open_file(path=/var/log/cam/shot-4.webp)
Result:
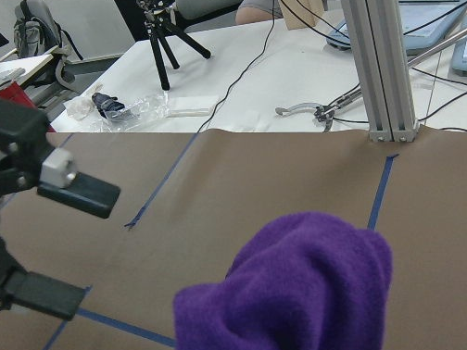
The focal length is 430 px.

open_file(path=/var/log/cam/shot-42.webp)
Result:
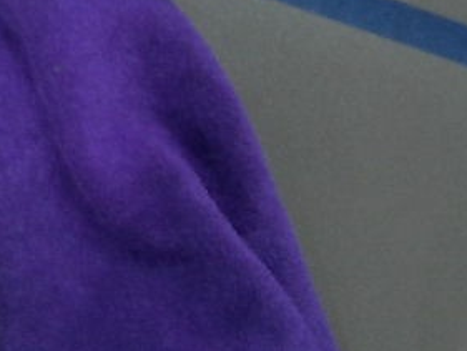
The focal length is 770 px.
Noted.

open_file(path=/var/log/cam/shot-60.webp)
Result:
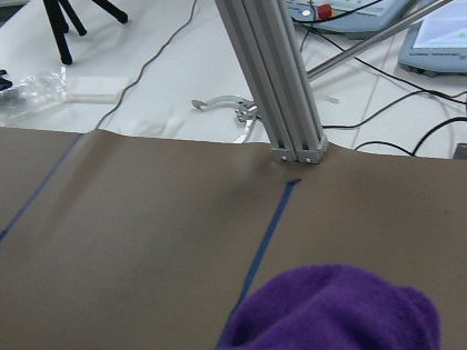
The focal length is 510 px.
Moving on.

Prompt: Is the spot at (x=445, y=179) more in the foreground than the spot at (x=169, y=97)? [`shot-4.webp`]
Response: Yes

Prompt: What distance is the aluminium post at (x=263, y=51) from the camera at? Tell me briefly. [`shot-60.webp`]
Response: Looks like 53.9cm.

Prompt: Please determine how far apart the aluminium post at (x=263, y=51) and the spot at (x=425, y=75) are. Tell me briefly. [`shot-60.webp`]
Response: Approximately 41.9cm.

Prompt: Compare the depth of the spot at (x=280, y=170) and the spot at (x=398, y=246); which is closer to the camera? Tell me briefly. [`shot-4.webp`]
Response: the spot at (x=398, y=246)

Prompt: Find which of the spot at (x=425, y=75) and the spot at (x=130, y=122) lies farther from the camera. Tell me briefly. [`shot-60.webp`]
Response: The spot at (x=130, y=122) is farther.

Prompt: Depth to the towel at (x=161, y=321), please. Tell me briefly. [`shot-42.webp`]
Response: The depth is 17.3cm.

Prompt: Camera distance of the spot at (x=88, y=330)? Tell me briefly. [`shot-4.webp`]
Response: About 61.8cm from the camera.

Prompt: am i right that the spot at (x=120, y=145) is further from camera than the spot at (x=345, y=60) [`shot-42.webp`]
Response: No

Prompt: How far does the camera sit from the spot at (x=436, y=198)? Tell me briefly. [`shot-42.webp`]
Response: 20.1cm.

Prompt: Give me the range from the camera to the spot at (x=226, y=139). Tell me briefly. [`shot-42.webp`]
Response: Roughly 17.7cm from the viewpoint.

